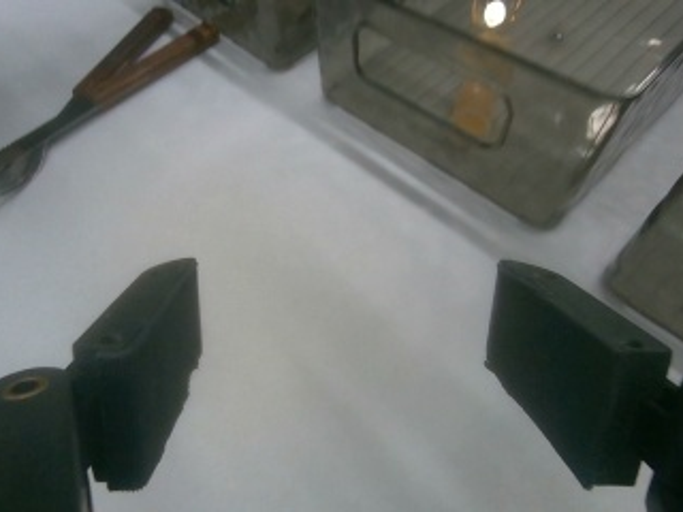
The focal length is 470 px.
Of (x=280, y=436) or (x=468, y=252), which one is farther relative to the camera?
(x=468, y=252)

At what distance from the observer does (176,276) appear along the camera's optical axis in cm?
8.6

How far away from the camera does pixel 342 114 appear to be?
27.0 centimetres

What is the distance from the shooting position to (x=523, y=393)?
0.302ft

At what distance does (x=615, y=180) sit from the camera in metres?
0.236

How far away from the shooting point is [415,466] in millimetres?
171

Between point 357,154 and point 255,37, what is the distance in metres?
0.106

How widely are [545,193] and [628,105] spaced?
0.049 metres

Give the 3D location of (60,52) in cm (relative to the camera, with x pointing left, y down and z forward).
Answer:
(20.3, -14.8, 31.7)

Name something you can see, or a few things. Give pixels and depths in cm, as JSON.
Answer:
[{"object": "forks", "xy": [43, 146], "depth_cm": 26.2}]

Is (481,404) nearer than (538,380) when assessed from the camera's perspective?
No

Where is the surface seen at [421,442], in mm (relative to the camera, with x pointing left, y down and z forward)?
(-29, 70, 175)

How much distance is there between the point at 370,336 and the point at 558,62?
20.2 cm

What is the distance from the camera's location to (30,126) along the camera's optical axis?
27.7 centimetres

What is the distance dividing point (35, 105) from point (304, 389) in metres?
0.261

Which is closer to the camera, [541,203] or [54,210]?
[541,203]

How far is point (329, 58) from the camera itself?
0.246 meters

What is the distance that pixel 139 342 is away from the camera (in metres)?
0.066
